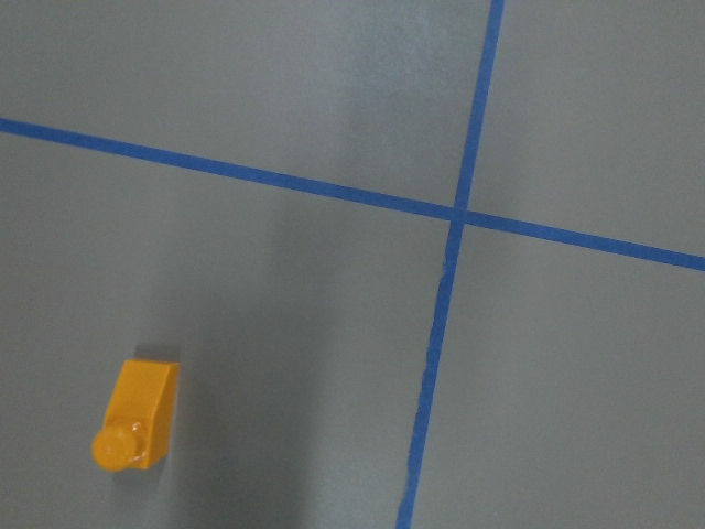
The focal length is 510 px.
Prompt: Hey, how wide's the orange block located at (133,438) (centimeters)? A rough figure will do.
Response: Close to 4 centimeters.

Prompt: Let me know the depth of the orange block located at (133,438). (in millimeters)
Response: Estimated at 301 millimeters.

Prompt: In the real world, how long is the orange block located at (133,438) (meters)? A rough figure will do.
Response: Best guess, 0.07 meters.

